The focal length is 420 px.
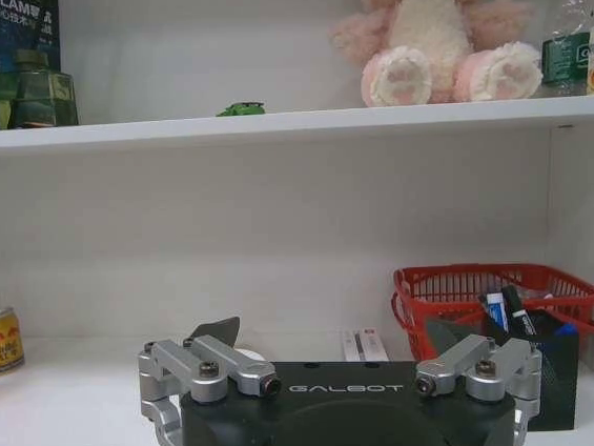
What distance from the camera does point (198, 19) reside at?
2.145 ft

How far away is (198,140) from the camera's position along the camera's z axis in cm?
51.2

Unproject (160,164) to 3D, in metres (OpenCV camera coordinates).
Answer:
(-0.226, -0.097, 0.696)

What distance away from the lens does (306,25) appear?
63.7 centimetres

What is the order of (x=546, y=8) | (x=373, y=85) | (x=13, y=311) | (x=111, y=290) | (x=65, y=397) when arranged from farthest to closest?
(x=111, y=290) > (x=13, y=311) > (x=546, y=8) > (x=65, y=397) > (x=373, y=85)

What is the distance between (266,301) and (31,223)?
436 mm

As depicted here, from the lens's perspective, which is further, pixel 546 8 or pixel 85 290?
pixel 85 290

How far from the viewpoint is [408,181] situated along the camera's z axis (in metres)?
0.66

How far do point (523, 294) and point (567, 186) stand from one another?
0.17 metres

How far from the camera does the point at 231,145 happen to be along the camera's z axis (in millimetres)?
673

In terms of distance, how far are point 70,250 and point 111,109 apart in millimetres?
257

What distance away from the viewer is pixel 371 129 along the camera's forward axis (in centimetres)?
47.5

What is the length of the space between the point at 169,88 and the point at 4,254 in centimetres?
42.4

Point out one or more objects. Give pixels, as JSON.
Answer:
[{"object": "tiny green toy car", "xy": [243, 107]}]

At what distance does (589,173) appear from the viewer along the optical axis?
1.728ft

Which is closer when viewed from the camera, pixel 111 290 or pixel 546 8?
pixel 546 8

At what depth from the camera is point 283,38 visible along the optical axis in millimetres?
644

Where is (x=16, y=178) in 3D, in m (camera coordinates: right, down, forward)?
(-0.484, -0.077, 0.727)
